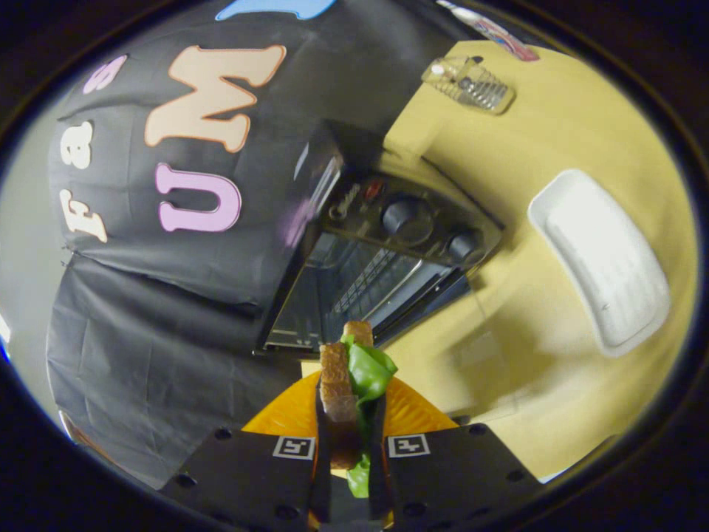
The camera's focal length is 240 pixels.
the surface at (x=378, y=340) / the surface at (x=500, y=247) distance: 217 millimeters.
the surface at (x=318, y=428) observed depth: 75 millimeters.
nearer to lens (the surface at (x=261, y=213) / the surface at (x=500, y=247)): The surface at (x=500, y=247).
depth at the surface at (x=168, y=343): 752 millimeters.
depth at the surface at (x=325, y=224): 166 millimeters.
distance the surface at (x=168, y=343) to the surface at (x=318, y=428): 1071 millimeters.
